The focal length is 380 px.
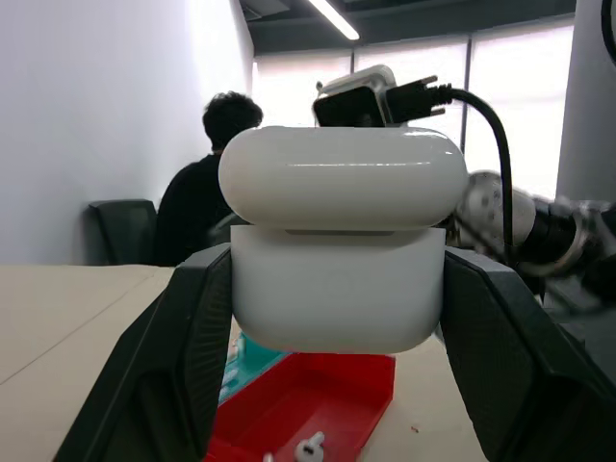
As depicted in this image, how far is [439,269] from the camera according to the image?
0.288 ft

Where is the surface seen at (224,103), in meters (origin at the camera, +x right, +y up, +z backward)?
(-0.221, 0.347, -1.021)

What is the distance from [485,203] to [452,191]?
0.708 ft

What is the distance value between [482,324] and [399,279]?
0.02 metres

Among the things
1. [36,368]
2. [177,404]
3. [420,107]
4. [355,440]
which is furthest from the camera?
[36,368]

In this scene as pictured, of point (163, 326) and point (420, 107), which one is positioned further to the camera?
point (420, 107)

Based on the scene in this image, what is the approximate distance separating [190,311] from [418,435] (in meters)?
0.29

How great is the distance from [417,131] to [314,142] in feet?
0.08

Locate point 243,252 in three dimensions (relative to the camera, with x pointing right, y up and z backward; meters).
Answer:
(-0.015, -0.005, -0.090)

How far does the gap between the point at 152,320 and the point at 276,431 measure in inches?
10.03

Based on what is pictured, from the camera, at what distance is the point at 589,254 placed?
288 mm

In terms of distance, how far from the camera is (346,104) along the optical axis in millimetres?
211

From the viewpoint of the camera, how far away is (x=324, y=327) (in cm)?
8.6

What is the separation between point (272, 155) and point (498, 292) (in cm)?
5.1

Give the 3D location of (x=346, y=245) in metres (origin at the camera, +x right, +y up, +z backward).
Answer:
(0.009, -0.003, -0.085)

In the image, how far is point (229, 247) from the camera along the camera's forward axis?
97 millimetres

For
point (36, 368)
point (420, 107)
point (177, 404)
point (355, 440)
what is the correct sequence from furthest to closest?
point (36, 368) > point (355, 440) > point (420, 107) > point (177, 404)

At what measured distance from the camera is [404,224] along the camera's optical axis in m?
0.08

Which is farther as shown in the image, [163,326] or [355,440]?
[355,440]

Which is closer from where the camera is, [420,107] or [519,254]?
[420,107]

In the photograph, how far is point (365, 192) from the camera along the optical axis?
0.08 m

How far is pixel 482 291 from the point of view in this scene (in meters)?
0.07

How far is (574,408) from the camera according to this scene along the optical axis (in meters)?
0.06
